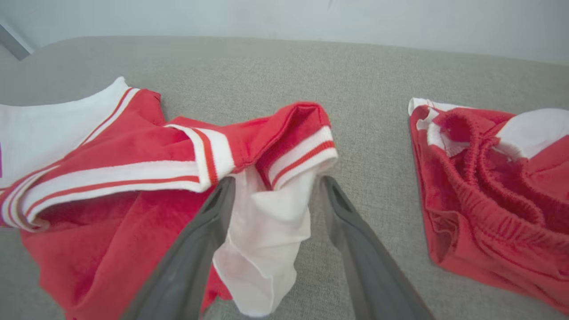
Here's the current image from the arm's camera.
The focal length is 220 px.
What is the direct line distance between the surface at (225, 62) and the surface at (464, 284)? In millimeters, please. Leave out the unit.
312
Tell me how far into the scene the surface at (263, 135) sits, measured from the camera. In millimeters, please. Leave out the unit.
105
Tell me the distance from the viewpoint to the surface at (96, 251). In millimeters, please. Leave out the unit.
132
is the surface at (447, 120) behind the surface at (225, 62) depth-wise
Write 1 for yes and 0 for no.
0
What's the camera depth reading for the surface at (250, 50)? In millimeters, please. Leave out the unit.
296
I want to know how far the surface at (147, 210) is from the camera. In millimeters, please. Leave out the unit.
138
